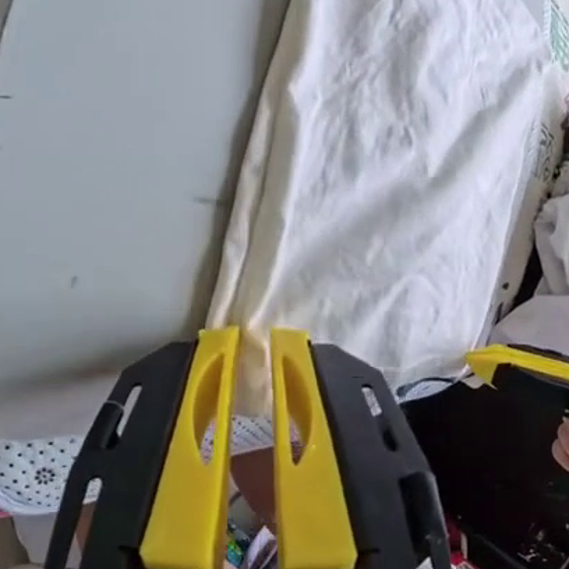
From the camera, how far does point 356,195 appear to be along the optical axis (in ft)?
0.647

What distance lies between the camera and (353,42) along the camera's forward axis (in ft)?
0.558

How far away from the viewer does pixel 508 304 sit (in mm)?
469

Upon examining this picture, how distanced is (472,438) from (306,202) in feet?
4.066

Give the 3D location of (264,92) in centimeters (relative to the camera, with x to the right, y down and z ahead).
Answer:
(-0.7, -8.1, 15.5)

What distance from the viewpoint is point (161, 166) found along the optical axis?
141 millimetres

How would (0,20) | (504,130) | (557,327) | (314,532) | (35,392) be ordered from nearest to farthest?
1. (314,532)
2. (0,20)
3. (35,392)
4. (504,130)
5. (557,327)

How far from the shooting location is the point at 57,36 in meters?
0.105

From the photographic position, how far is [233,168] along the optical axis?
0.160 metres

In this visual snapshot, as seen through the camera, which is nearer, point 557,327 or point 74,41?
point 74,41

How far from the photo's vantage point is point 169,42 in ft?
0.421

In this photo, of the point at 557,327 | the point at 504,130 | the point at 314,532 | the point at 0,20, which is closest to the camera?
the point at 314,532

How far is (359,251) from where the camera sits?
211mm

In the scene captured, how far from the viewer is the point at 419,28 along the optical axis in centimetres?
19.0

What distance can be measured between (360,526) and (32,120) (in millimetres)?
147

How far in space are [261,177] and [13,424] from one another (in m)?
0.145

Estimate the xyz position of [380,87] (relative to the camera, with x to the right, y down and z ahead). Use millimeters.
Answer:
(50, -102, 186)

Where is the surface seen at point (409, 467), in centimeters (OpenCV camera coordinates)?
(2.7, 3.8, 7.5)

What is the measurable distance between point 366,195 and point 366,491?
0.161m

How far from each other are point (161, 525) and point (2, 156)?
12.1cm

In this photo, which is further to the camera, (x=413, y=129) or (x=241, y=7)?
(x=413, y=129)

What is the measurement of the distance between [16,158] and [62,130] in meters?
0.018

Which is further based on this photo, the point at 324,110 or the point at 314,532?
the point at 324,110
